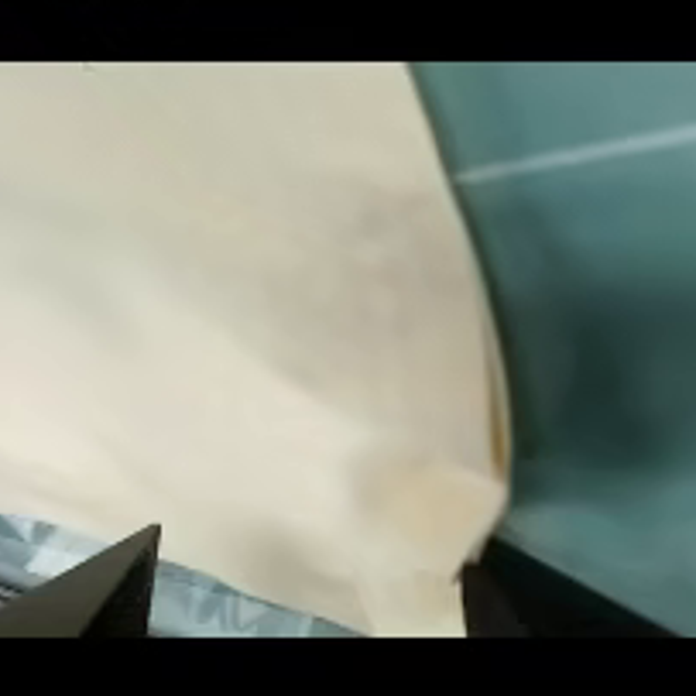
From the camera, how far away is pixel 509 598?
15.7 cm

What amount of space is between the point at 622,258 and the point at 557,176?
0.017 m

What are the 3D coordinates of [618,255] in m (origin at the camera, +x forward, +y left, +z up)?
(0.124, -0.041, 0.014)

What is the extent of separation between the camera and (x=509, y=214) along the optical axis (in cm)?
12.7

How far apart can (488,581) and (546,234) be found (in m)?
0.079

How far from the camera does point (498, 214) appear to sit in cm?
12.8

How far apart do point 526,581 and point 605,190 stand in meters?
0.080

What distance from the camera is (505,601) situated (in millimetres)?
159

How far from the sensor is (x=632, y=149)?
0.112 metres

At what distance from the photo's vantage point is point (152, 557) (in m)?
0.180

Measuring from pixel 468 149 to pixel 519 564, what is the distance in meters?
0.089

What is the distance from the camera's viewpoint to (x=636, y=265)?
124 millimetres

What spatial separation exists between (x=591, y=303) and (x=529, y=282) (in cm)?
1.0

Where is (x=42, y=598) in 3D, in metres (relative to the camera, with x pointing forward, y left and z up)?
(0.141, 0.057, -0.047)

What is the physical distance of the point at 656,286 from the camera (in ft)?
0.410

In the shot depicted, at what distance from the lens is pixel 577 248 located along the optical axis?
0.414 ft

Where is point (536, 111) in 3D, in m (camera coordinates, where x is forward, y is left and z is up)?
(0.114, -0.026, 0.033)

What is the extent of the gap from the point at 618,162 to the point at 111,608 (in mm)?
120
